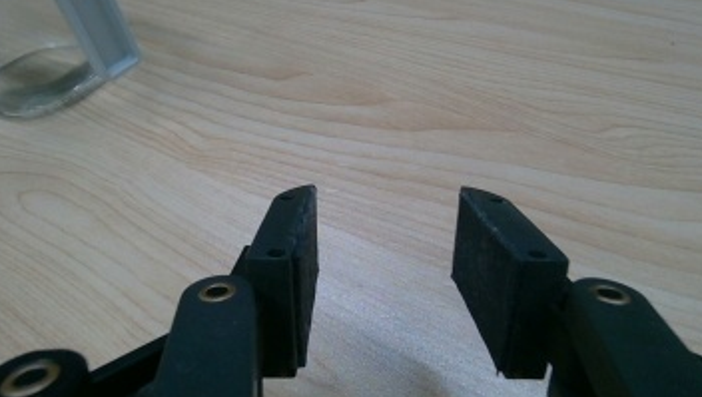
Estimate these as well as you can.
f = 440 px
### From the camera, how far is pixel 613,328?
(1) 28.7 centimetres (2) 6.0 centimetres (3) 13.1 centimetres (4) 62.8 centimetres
2

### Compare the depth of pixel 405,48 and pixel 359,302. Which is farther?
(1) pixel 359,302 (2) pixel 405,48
2

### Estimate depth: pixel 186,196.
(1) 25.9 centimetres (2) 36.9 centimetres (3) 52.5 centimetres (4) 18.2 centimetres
4

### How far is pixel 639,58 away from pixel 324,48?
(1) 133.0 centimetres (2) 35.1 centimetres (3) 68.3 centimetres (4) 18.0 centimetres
4

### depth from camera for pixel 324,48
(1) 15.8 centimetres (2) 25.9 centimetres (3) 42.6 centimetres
2

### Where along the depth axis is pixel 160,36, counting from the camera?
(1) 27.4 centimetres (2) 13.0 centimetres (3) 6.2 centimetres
1

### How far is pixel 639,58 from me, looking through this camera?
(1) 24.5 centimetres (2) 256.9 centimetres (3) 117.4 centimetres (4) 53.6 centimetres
1

